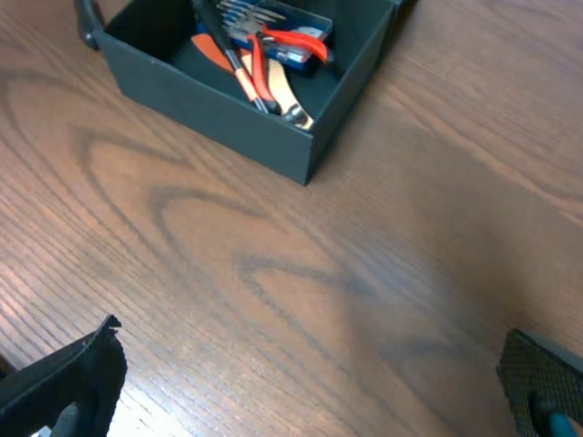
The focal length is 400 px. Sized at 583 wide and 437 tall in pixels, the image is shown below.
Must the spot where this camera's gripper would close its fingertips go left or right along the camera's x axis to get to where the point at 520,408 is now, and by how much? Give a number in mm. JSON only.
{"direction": "right", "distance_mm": 46}

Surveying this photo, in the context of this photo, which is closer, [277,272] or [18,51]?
[277,272]

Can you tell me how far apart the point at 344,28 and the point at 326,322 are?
303 mm

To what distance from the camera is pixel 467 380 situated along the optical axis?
30.3 cm

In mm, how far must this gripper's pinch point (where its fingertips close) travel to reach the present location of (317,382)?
220

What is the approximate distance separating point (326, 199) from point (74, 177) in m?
0.223

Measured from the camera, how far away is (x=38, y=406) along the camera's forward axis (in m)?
0.070

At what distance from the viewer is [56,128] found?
0.372 meters

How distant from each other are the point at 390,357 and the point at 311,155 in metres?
0.173

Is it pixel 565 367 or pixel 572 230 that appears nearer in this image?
pixel 565 367

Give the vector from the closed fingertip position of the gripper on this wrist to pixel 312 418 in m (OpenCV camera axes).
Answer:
(0.012, 0.111, 0.191)

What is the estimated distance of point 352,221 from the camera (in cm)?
35.3

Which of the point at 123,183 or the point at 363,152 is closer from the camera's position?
the point at 123,183

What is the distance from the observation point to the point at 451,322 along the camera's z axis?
0.321 m

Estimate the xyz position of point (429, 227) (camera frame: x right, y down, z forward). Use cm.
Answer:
(12.7, 0.8, 35.6)

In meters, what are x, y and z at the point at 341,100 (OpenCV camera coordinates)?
(0.045, -0.104, 0.345)

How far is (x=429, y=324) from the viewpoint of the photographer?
31.9 centimetres

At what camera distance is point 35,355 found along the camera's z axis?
291mm

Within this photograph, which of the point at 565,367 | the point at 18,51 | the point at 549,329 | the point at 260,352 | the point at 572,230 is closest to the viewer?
the point at 565,367

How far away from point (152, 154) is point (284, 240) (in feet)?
0.483

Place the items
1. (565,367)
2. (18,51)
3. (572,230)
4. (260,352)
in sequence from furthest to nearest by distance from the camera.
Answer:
(18,51) > (572,230) > (260,352) > (565,367)

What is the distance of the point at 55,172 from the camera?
35.3cm

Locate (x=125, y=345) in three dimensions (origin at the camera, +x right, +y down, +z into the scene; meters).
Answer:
(-0.123, 0.095, 0.298)

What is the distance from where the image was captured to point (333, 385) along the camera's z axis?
29.5cm

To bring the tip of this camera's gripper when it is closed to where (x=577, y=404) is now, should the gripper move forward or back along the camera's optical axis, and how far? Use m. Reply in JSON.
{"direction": "back", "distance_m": 0.029}

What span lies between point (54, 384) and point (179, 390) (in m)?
0.237

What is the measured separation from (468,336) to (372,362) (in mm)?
84
